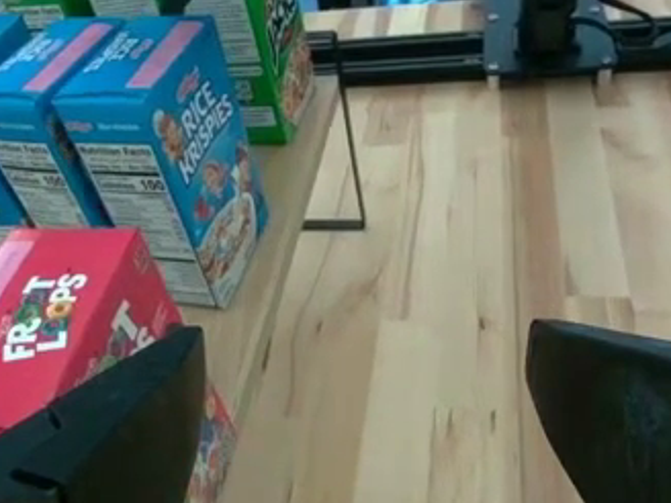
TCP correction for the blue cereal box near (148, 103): 0.070 meters to the left; 0.018 meters up
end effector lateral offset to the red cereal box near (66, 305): 0.073 meters to the left
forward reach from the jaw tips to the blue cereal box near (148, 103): 0.159 meters
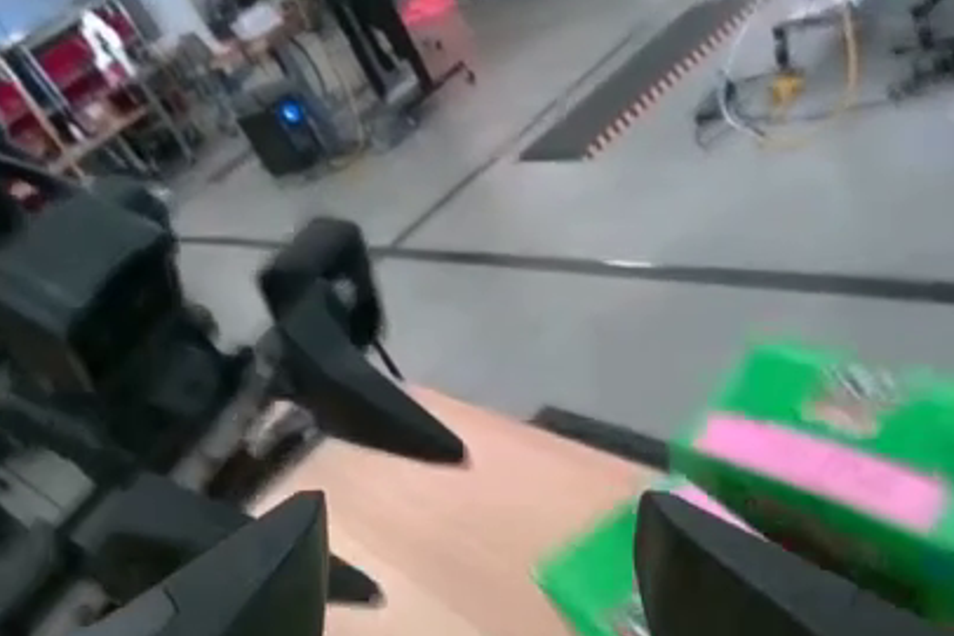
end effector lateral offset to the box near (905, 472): 0.084 meters to the right
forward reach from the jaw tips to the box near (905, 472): 0.036 meters
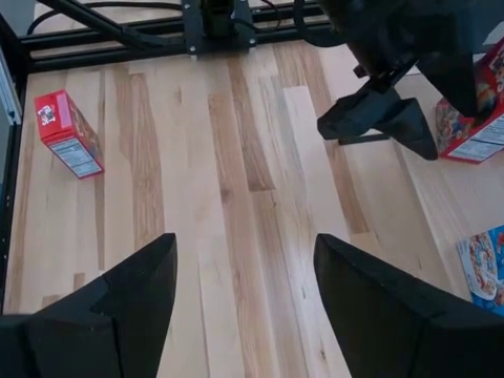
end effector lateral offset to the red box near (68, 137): 0.202 meters to the left
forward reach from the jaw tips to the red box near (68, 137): 0.340 meters
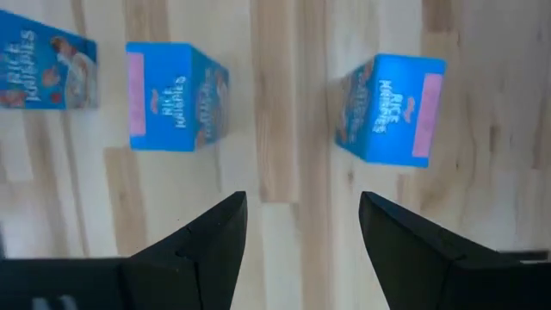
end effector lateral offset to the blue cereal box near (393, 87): 0.062 meters to the right
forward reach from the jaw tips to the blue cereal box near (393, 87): 0.087 meters
